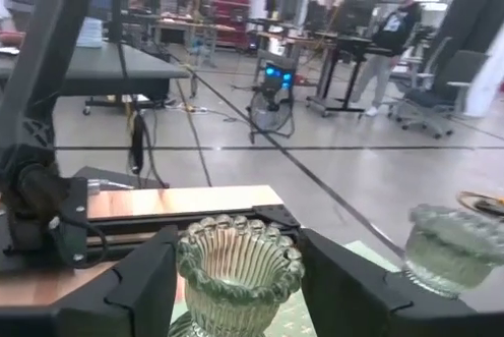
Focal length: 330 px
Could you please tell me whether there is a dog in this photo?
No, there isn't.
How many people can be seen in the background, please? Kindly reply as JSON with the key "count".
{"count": 1}
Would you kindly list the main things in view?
Ribbed glass holders, black gripper, robot arm, fan, tables, office chairs, person
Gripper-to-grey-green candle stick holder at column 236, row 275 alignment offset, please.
0.0 cm left and 1.6 cm down.
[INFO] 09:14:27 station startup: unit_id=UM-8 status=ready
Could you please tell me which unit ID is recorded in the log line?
The unit ID recorded is UM-8.
